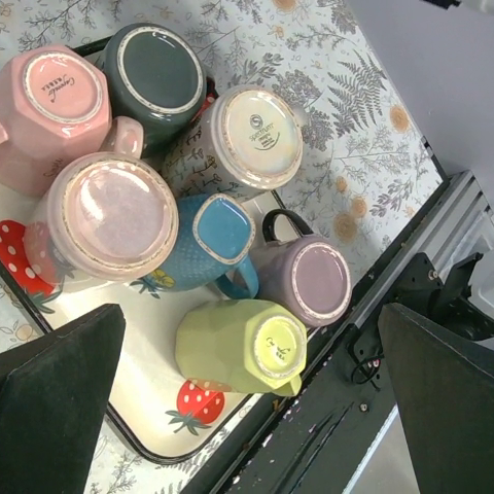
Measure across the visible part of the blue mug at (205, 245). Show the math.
Actual size ~ 7.1 cm
Opposite edges: (201, 285), (211, 195)
Apparent size = sqrt((211 - 201)**2 + (285 - 195)**2) = 91 px
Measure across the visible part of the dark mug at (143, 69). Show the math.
Actual size ~ 8.3 cm
Opposite edges: (117, 33), (185, 126)
Apparent size = sqrt((185 - 117)**2 + (126 - 33)**2) = 115 px
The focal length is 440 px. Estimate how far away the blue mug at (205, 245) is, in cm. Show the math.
Distance = focal length * actual size / apparent size = 440 * 7.1 / 91 = 34.3 cm
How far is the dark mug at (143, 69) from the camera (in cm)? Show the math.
Distance = focal length * actual size / apparent size = 440 * 8.3 / 115 = 31.8 cm
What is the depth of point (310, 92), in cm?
56.1
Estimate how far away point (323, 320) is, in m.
0.400
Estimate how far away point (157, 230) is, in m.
0.296
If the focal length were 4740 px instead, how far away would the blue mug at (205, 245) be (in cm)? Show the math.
Distance = focal length * actual size / apparent size = 4740 * 7.1 / 91 = 369.8 cm
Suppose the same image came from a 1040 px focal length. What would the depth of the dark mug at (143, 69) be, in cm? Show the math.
Distance = focal length * actual size / apparent size = 1040 * 8.3 / 115 = 75.1 cm
